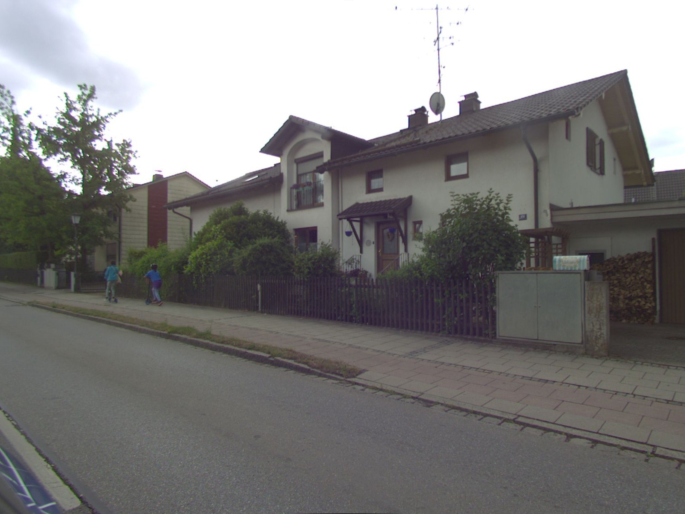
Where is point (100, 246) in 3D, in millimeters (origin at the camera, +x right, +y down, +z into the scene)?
(-16854, -736, 30146)

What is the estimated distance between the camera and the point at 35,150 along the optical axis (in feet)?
94.2

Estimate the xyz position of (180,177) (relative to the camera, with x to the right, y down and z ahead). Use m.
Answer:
(-13.01, -6.15, 34.50)

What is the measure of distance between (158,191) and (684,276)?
32.7m

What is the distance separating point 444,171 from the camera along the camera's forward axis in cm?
1295

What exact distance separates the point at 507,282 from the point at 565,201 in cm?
593

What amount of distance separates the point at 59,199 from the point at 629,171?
31899 mm

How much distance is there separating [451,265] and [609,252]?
568 centimetres

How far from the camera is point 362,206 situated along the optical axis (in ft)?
48.2

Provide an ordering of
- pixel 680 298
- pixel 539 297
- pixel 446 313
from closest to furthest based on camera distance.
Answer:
pixel 539 297, pixel 446 313, pixel 680 298

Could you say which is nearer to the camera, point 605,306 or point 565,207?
point 605,306

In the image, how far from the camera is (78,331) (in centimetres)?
987

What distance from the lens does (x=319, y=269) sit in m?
10.5

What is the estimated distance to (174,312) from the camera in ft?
41.5

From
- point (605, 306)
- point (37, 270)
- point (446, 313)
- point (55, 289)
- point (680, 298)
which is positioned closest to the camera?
point (605, 306)

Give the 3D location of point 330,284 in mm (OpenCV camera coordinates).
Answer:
(-276, 624, 10024)

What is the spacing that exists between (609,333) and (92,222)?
1174 inches

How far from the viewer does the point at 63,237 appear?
2725 centimetres

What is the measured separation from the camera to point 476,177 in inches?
482

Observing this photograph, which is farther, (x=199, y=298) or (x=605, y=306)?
(x=199, y=298)

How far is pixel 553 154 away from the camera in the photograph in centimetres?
1101

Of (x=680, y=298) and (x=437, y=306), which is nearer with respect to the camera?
(x=437, y=306)

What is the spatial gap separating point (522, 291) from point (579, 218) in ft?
15.3
